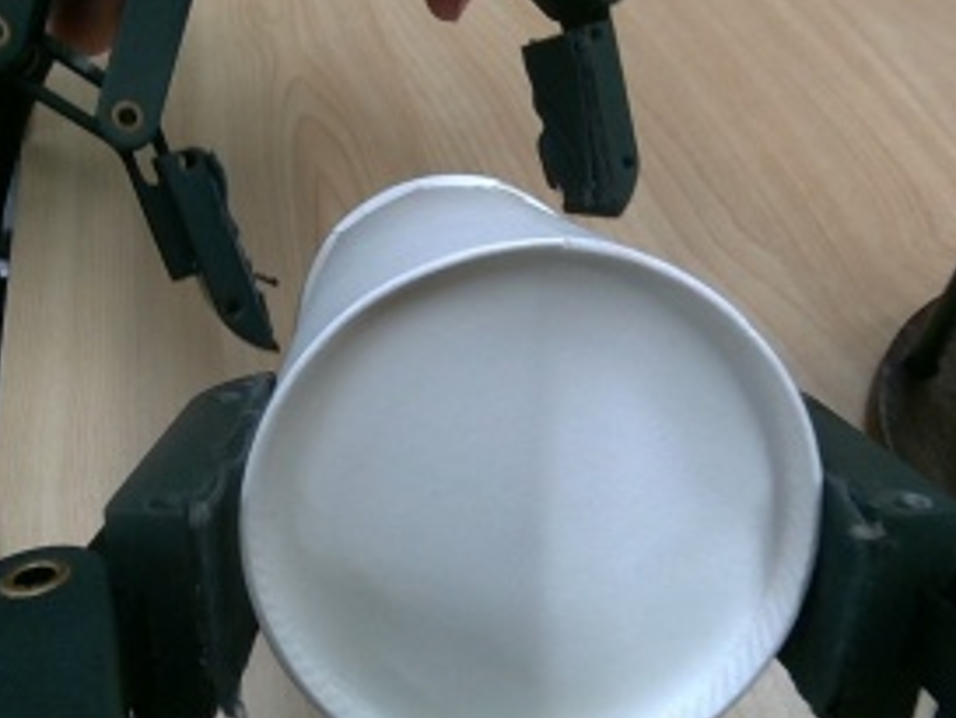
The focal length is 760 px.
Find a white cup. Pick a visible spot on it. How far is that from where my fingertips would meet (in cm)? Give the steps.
Where the fingertips would meet: at (491, 446), depth ≈ 11.2 cm
White cup: at (534, 474), depth ≈ 7.4 cm
Ahead = object depth - fingertip depth = 7.4 - 11.2 = -3.8 cm
Right of the fingertips ≈ 0.1 cm
Down from the fingertips ≈ 0.0 cm
Straight-line distance = √(ahead² + right² + down²) = √((-3.8)² + 0.1² + 0.0²) = 3.8 cm
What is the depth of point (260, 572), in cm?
7.4
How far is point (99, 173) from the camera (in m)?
0.314
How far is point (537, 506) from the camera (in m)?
0.075
